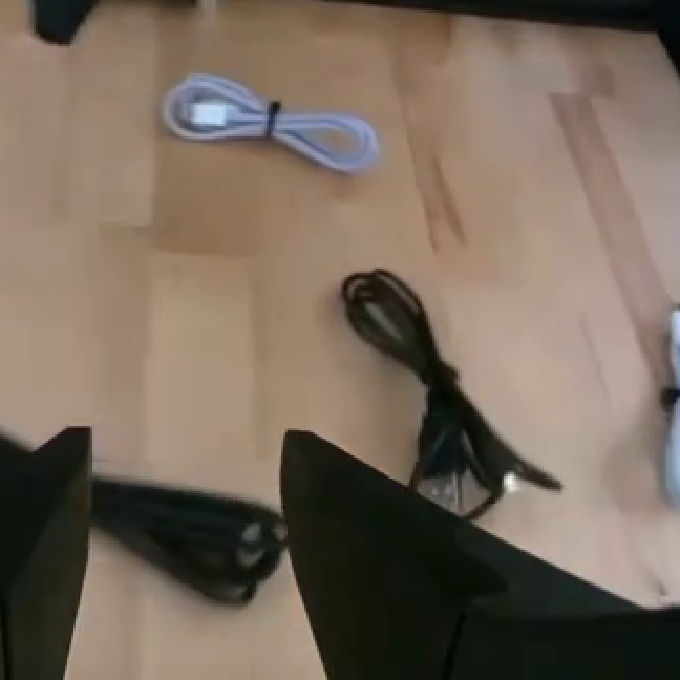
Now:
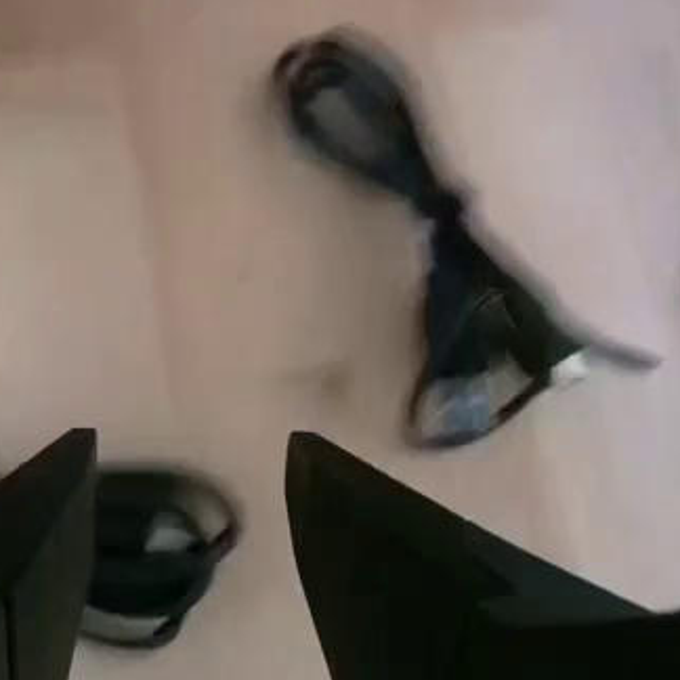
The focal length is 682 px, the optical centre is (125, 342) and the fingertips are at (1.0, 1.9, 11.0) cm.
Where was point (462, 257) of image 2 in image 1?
[443, 403]
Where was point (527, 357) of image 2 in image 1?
[483, 477]
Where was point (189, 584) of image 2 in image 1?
[262, 566]
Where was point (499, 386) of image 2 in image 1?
[463, 486]
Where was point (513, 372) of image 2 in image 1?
[474, 484]
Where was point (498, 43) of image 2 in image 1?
[483, 295]
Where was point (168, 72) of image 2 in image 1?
[277, 278]
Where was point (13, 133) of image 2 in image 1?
[181, 295]
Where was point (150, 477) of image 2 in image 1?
[237, 502]
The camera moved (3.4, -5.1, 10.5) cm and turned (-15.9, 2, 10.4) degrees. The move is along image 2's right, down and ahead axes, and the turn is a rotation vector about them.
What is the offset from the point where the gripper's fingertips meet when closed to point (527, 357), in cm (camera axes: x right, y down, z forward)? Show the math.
In image 1: (483, 477)
Lens distortion: small
With the camera's turn undone = (483, 477) rotated by (15.9, -2, -10.4) degrees = (453, 223)
Disparity in y = 223 - 357 = -134 px
Pixels from centre = 223 - 342 = -119 px
Depth = (focal length * move down - pixels from centre * move ahead) / disparity = (682 * (-5.1) - (-119) * 10.5) / (-134) = (-3478.2 - (-1249.5)) / (-134) = -2228.7 / (-134) = 16.6 cm
Right of the camera = (x - centre x) * depth / focal length = (527 - 125) * 16.6 / 682 = 9.8 cm
Down from the camera = (y - centre y) * depth / focal length = (357 - 342) * 16.6 / 682 = 0.4 cm
Offset = (right, down, depth) - fingertips = (9.8, 0.4, 16.6) - (1.0, 1.9, 11.0) = (8.8, -1.5, 5.6) cm
Between the fingers? no
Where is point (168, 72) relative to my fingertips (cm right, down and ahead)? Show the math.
In image 1: (277, 278)
Lens distortion: small
With the camera's turn undone = (277, 278) rotated by (15.9, -2, -10.4) degrees = (229, 52)
Disparity in x = 229 - 168 = 61 px
Pixels from centre = 229 - 125 = 104 px
Depth = (focal length * move right - pixels from centre * move ahead) / disparity = (682 * 3.4 - 104 * 10.5) / 61 = (2318.8 - 1092) / 61 = 1226.8 / 61 = 20.1 cm
Right of the camera = (x - centre x) * depth / focal length = (168 - 125) * 20.1 / 682 = 1.3 cm
Down from the camera = (y - centre y) * depth / focal length = (72 - 342) * 20.1 / 682 = -8.0 cm
Offset = (right, down, depth) - fingertips = (1.3, -8.0, 20.1) - (1.0, 1.9, 11.0) = (0.3, -9.9, 9.1) cm
Between the fingers? no
